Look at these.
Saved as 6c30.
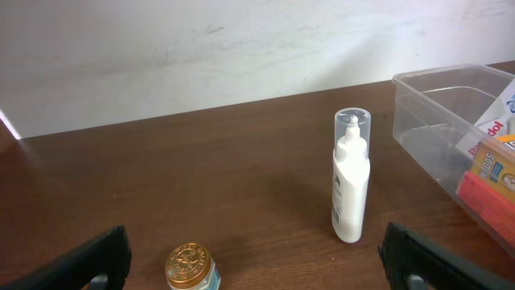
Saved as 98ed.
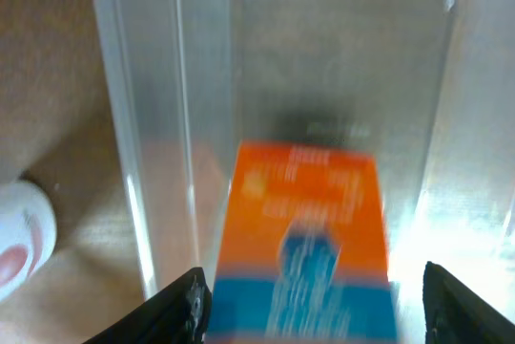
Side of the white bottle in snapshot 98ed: left.
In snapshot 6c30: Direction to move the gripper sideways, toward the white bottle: right.
